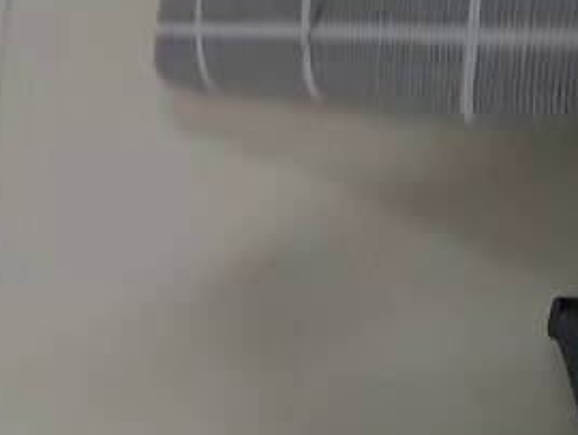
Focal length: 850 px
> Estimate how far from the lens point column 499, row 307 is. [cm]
11.2
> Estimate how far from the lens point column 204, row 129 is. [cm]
17.5
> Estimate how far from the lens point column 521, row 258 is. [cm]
11.0
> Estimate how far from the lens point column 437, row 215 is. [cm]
12.1
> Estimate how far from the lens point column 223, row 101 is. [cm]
17.1
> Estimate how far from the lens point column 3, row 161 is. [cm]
27.0
